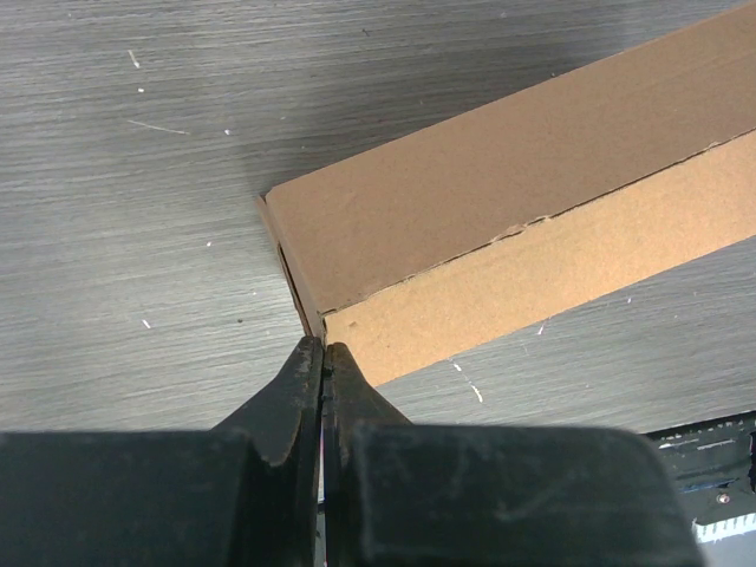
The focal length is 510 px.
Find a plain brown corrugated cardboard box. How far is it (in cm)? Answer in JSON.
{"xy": [639, 162], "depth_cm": 16.0}
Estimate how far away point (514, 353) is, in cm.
40.4
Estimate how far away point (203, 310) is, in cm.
35.1
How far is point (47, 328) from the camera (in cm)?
33.7
